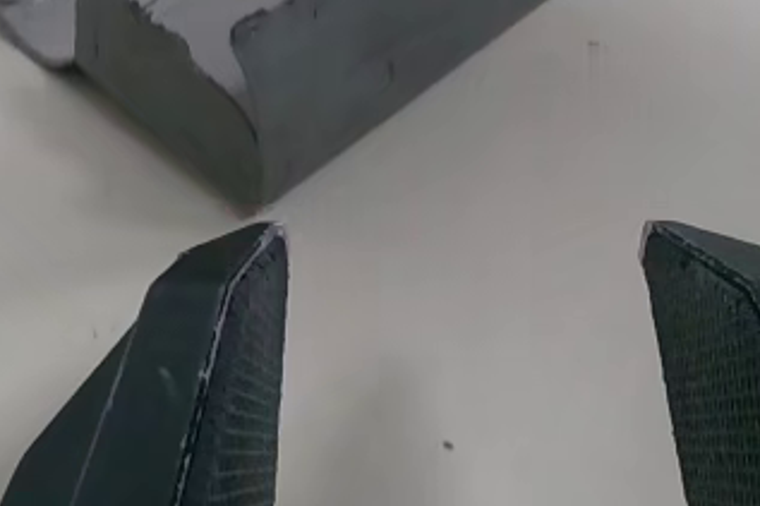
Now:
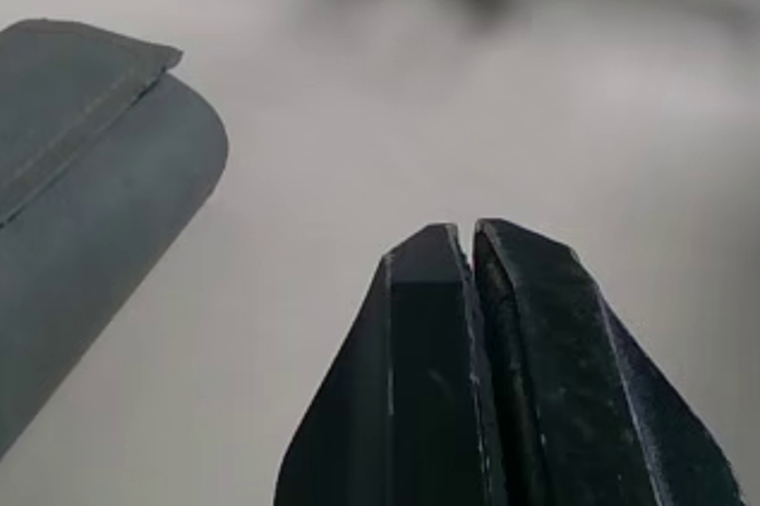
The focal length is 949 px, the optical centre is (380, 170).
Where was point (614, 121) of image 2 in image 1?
out of view
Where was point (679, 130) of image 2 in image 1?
out of view
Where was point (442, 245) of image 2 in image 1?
on the gripper
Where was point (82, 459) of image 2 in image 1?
[699, 86]
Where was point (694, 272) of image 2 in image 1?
out of view
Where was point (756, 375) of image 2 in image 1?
out of view
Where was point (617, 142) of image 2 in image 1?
out of view
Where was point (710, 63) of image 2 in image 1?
out of view
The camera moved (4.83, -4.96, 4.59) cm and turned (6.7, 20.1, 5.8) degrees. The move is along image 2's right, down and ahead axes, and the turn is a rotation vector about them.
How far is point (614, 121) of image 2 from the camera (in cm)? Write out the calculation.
In image 1: out of view, so can't triangulate
Depth ≈ 29.3 cm
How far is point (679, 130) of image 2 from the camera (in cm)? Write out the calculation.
In image 1: out of view, so can't triangulate
Depth ≈ 29.6 cm
